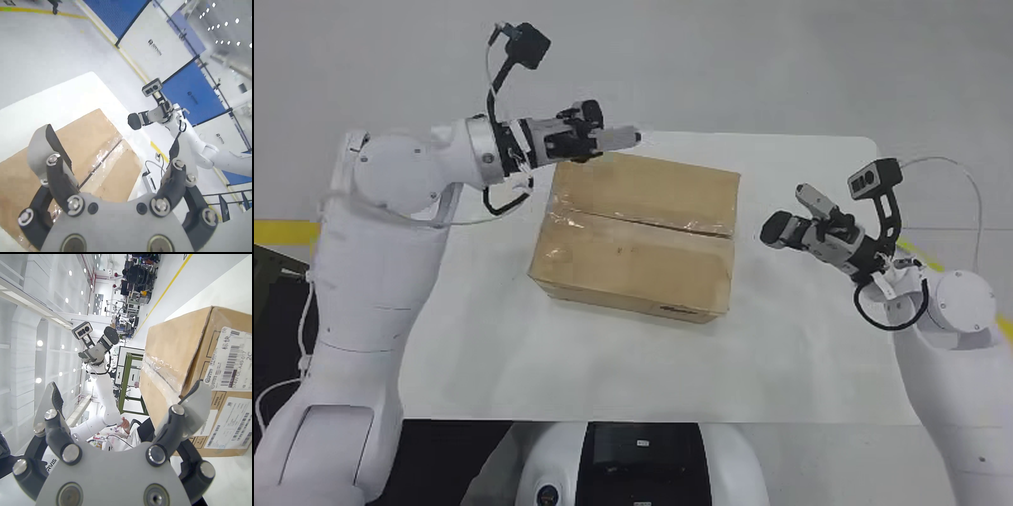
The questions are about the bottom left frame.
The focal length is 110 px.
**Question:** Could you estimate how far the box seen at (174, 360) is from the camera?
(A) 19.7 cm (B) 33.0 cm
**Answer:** A

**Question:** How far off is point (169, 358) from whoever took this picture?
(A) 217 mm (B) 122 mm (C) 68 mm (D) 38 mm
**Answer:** A

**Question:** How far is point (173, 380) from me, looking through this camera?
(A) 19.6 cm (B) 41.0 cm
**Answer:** A

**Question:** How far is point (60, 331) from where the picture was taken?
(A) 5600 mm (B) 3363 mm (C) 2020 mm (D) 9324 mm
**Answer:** A

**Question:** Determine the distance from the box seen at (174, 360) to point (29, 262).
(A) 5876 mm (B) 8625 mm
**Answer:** A

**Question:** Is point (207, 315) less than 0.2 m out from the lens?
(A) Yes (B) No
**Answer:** A

